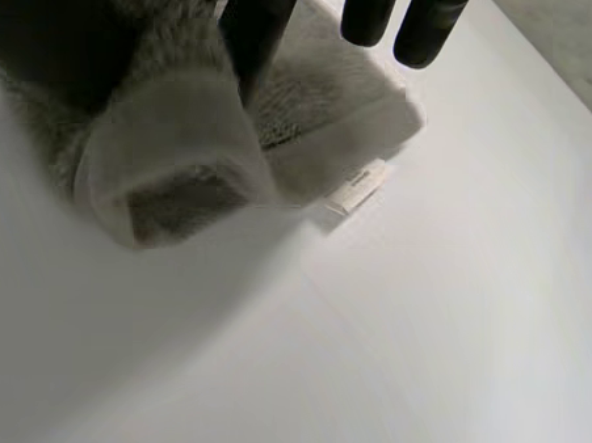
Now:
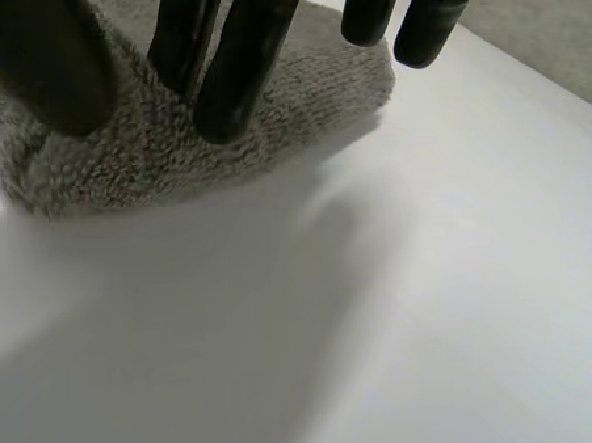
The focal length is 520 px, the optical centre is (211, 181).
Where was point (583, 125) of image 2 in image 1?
[489, 34]
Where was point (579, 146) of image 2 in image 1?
[472, 48]
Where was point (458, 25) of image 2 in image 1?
out of view
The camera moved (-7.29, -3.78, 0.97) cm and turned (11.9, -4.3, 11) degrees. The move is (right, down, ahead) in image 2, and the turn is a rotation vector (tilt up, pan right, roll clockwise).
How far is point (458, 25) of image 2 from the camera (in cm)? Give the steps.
In image 1: out of view, so can't triangulate
Estimated depth ≈ 60.2 cm
